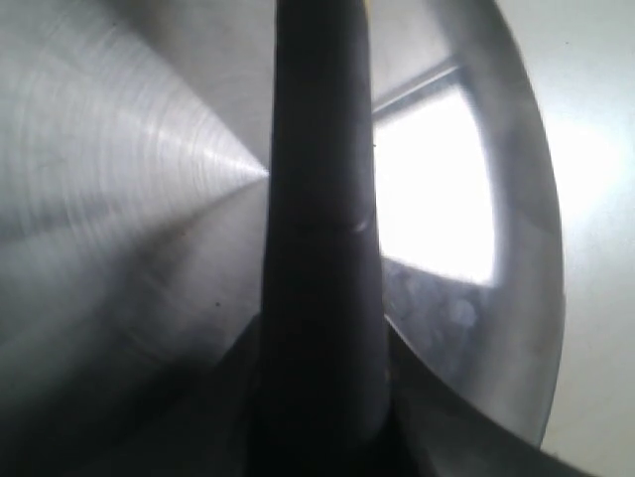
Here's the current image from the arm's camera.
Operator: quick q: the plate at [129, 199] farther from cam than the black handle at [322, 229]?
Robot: yes
